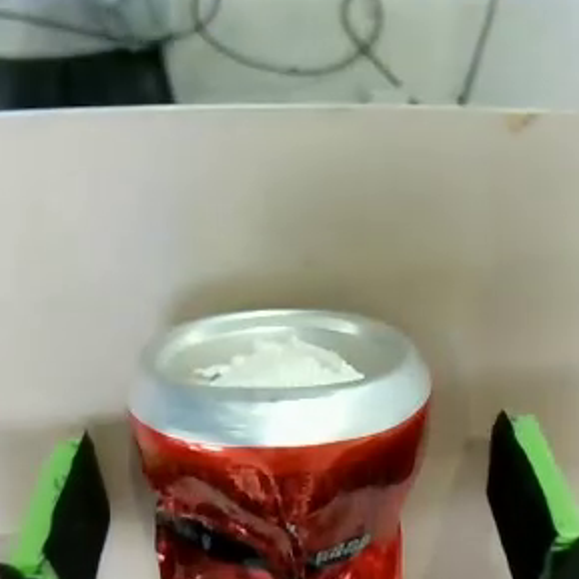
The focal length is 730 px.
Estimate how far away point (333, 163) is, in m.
0.133
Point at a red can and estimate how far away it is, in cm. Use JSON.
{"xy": [277, 419], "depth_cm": 11.1}
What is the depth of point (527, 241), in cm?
13.9
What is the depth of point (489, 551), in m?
0.157
